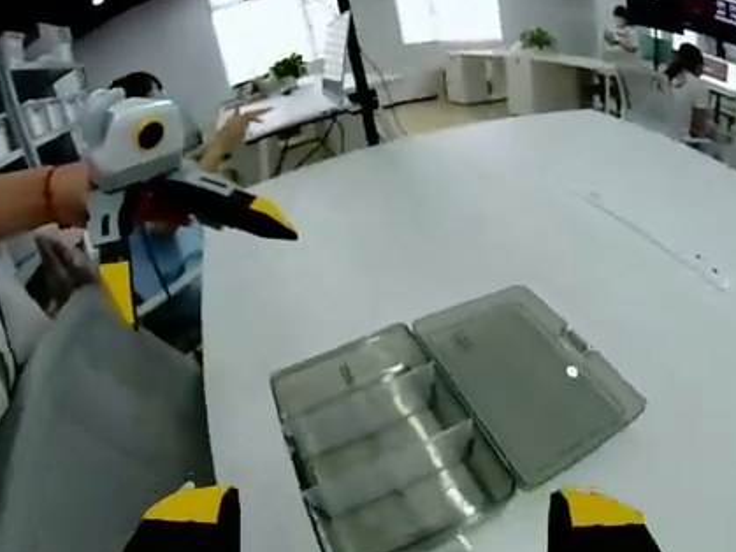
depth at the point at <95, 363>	249 millimetres
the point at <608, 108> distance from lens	2855 millimetres
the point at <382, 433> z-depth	261 millimetres
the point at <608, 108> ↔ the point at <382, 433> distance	3945 millimetres
